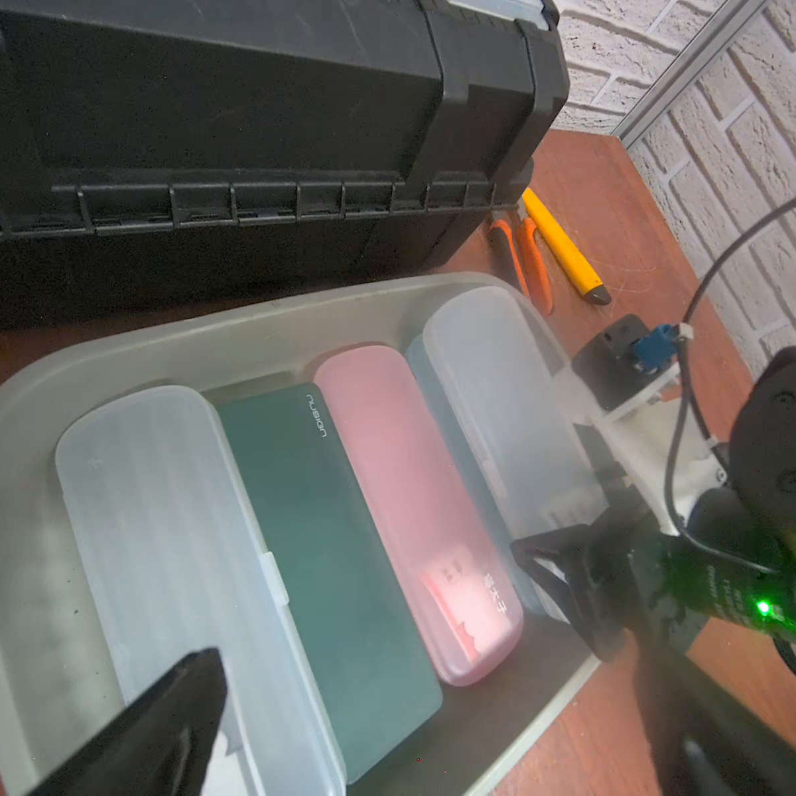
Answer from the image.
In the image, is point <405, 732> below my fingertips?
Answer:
yes
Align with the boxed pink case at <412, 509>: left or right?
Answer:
left
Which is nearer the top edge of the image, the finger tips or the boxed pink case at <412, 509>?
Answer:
the boxed pink case at <412, 509>
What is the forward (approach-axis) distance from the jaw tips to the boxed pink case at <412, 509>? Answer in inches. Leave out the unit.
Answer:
7.1
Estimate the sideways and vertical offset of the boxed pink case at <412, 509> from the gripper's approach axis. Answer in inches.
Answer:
0.6 to the left and 4.1 down
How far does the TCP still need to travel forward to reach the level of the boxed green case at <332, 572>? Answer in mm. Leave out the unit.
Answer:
125
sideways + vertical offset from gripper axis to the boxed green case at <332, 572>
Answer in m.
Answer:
0.058 to the left and 0.103 down
